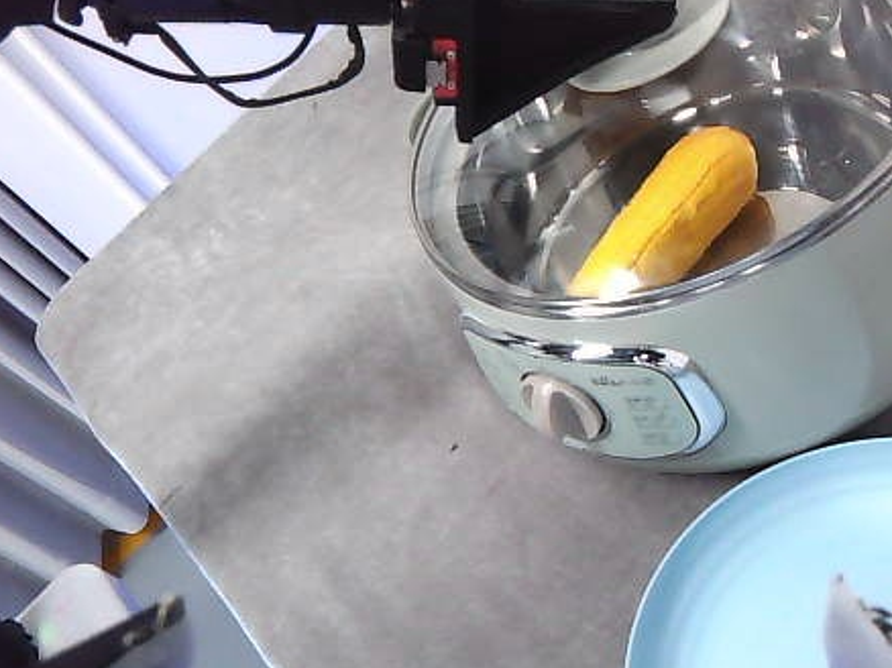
> Side offset from my fingertips to the corn, in centimetres?
right 7.4 cm
> which direction should the robot hand go, and how much, to face the lid straight on
(in centimetres)
right 15.1 cm and up 7.6 cm
> From the wrist camera view, how far is the steamer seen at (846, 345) from the fingertips, in centimetres?
~25.9 cm
> Please tell me the depth of the plate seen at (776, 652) as seen from the camera. (in centimetres)
~37.4 cm
> How much does the wrist need to advance for the fingertips to be even with the lid, in centimetres?
~36.9 cm
> Estimate the sideways and vertical offset of the plate from the gripper's line of sight. (in centimetres)
right 10.6 cm and down 14.2 cm
